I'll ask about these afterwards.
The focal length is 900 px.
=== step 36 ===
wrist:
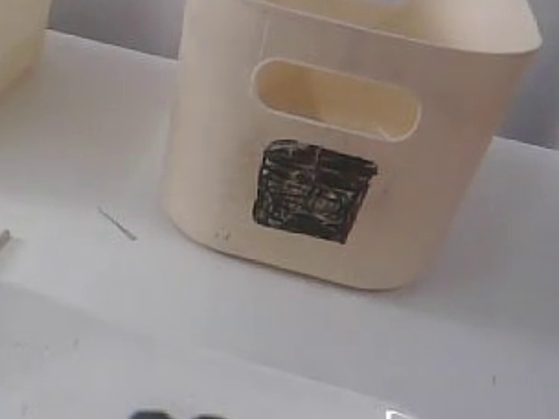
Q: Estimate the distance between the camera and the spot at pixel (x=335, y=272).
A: It's 48.5 cm away.
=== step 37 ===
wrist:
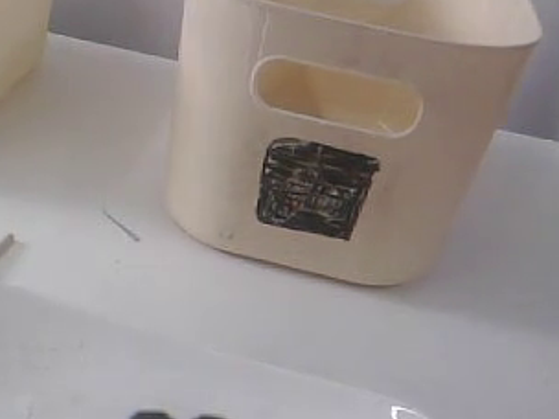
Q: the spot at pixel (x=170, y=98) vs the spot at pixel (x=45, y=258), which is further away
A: The spot at pixel (x=170, y=98) is deeper.
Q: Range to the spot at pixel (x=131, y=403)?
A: That's 36.6 cm.
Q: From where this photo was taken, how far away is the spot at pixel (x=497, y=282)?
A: That's 52.5 cm.
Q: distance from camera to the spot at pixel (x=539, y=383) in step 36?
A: Depth: 45.6 cm.
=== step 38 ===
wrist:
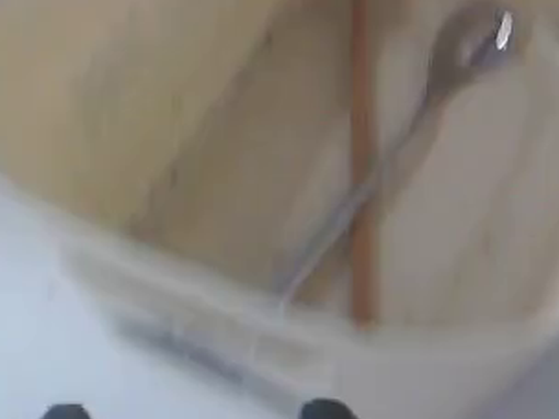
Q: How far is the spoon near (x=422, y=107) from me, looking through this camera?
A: Roughly 39.7 cm.
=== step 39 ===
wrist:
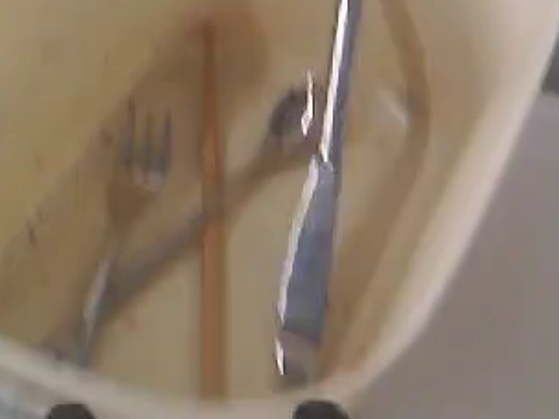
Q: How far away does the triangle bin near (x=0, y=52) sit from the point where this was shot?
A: Approximately 30.8 cm.
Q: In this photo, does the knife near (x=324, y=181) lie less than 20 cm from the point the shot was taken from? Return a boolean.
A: False
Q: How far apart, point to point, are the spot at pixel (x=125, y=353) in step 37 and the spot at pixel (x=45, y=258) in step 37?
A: approx 9.8 cm
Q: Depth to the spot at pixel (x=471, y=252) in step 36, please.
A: It's about 55.7 cm away.
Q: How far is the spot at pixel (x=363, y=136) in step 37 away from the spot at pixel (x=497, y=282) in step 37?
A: Close to 14.5 cm.
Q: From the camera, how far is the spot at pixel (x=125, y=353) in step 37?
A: 38.5 cm from the camera.
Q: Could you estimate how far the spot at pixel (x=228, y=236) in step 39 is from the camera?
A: It's about 38.7 cm away.
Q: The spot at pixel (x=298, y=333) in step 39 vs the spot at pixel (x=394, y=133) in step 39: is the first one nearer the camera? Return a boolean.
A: True
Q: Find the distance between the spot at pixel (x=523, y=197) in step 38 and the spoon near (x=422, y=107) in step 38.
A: Roughly 5.7 cm in a straight line.
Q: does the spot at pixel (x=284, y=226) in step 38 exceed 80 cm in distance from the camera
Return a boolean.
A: False
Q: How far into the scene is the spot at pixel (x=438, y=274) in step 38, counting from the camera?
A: 35.6 cm from the camera.
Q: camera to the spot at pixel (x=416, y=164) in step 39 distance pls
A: Roughly 41.8 cm from the viewpoint.
